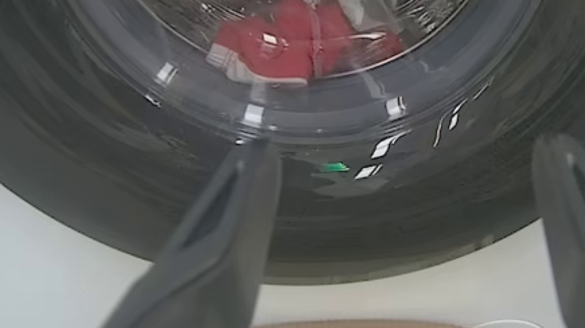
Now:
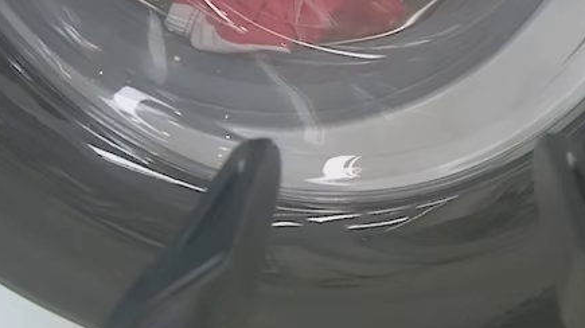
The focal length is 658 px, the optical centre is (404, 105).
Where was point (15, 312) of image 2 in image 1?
[71, 299]
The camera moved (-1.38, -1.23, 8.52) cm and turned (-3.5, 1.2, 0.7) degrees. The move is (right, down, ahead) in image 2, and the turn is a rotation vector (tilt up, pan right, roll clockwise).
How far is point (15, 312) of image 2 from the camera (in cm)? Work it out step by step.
In image 1: (71, 299)
Lens distortion: small
Without the rotation = (71, 299) rotated by (3.5, -1.2, -0.7) degrees = (61, 262)
Shift in y = 262 - 312 = -50 px
Pixels from centre = 262 - 105 = 157 px
Depth = (focal length × move down - pixels from centre × move ahead) / shift = (658 × (-1.23) - 157 × 8.52) / (-50) = (-809.34 - 1337.64) / (-50) = -2146.98 / (-50) = 42.9 cm
